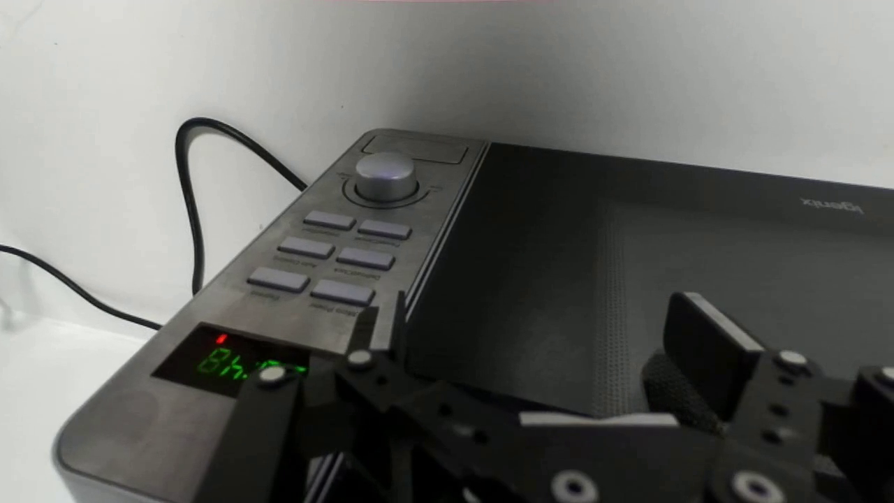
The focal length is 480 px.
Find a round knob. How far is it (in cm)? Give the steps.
Pixel: (386, 172)
Edges: (356, 178), (416, 176)
Size in the image = sqrt((416 - 356)^2 + (178 - 176)^2) = 60 px
True size: about 2.9 cm
Depth = focal length * true size / size in the image = 480 * 2.9 / 60 = 23.2 cm
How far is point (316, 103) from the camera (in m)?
0.328
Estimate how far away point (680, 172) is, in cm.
26.8
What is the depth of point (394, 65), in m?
0.298
